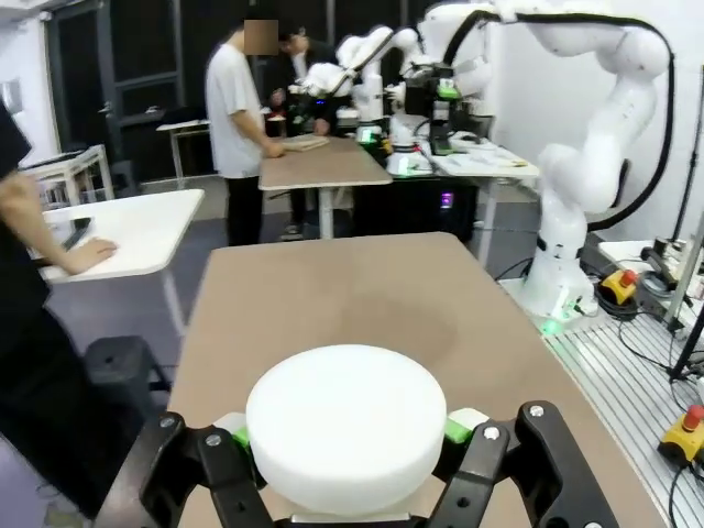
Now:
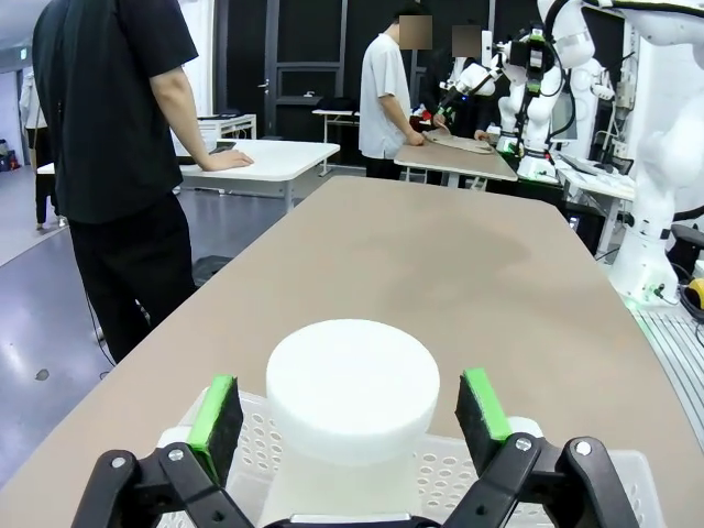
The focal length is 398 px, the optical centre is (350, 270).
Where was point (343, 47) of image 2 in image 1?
[180, 55]
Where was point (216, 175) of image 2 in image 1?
[82, 278]
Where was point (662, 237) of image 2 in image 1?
[577, 256]
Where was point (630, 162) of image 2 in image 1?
[490, 118]
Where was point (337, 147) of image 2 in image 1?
[202, 194]
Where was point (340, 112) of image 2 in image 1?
[186, 124]
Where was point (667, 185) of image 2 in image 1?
[579, 207]
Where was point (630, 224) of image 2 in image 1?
[541, 246]
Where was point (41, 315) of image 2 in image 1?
out of view
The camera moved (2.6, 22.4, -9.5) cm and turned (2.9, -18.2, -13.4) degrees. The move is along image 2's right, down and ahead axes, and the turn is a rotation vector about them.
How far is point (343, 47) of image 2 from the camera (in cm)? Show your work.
Match in image 1: (180, 55)
Lens distortion: too large to triangulate
Estimated depth ~ 458.0 cm
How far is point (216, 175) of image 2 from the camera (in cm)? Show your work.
Match in image 1: (82, 278)
Lens distortion: too large to triangulate
Estimated depth ~ 107.5 cm
